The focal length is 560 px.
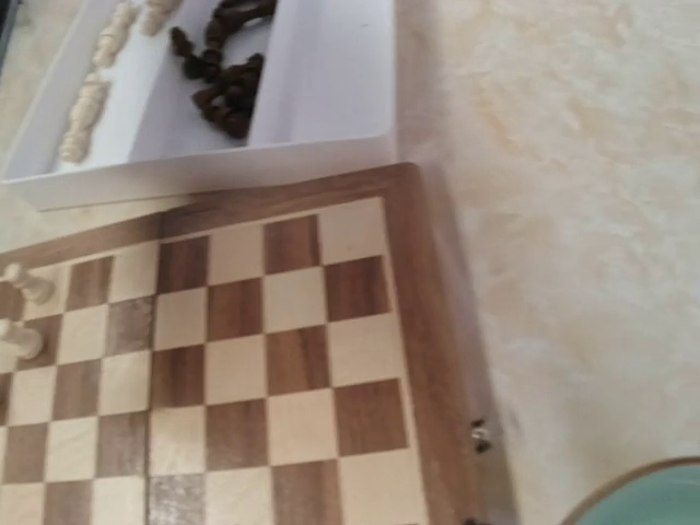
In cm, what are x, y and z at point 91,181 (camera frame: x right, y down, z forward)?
(-15.9, -5.1, 33.0)

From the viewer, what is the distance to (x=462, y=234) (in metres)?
0.29

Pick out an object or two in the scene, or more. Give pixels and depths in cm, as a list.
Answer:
- board (273, 361): 25.1 cm

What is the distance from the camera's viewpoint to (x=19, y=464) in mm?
250

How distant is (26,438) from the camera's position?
25.6 centimetres

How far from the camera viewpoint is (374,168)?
292mm

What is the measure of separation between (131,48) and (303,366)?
13.14 inches

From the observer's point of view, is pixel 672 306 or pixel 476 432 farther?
pixel 672 306

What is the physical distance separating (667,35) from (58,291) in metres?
0.42

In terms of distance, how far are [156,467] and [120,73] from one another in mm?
320

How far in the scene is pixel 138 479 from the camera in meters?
0.23

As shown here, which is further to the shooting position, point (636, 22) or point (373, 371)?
point (636, 22)

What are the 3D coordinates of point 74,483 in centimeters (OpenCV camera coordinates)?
(-12.8, 10.5, 23.9)

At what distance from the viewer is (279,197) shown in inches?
11.60

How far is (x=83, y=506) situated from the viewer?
0.23 m

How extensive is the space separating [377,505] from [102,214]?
0.26m

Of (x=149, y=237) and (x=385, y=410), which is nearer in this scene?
(x=385, y=410)

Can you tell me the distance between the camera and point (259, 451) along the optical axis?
0.761ft
